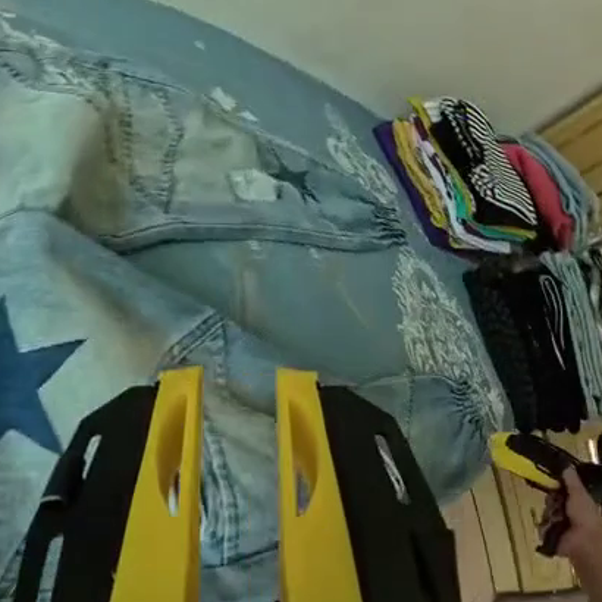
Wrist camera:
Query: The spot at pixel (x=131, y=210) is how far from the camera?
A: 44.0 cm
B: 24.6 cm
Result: A: 44.0 cm
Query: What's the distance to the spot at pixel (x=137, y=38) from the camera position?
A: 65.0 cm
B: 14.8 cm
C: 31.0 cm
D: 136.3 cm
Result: A: 65.0 cm
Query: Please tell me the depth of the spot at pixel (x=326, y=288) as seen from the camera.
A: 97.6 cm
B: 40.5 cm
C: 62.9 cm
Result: C: 62.9 cm
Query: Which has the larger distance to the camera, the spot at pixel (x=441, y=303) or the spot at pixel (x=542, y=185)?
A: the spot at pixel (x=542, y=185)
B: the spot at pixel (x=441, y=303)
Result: A: the spot at pixel (x=542, y=185)
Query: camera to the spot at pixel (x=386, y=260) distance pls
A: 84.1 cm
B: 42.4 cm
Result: A: 84.1 cm
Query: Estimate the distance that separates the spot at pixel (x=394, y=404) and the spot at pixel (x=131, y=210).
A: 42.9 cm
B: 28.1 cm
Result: A: 42.9 cm
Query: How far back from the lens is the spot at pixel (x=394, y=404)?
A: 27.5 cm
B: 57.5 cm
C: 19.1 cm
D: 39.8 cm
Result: B: 57.5 cm
